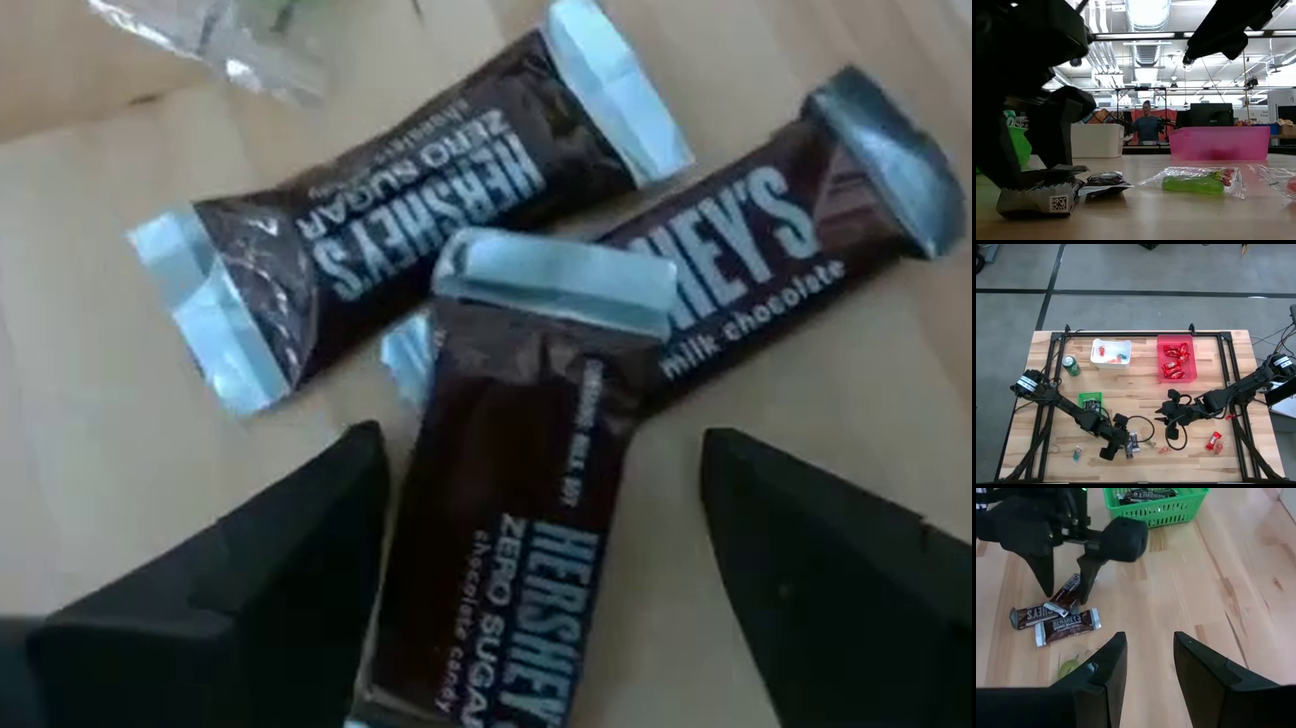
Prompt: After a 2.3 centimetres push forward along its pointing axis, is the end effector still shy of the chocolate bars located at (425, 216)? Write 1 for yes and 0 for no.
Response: 0

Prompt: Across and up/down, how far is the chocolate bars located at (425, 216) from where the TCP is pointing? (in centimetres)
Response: 1.8 to the left / 3.3 up

